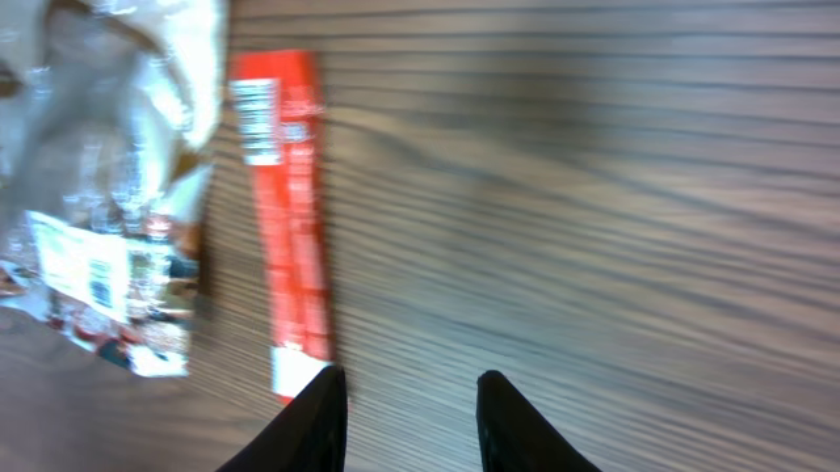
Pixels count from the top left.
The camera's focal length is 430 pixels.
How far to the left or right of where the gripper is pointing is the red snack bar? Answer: left by 5.3 cm
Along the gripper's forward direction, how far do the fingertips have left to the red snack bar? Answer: 9.5 cm
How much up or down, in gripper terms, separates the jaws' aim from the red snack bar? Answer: up by 5.5 cm
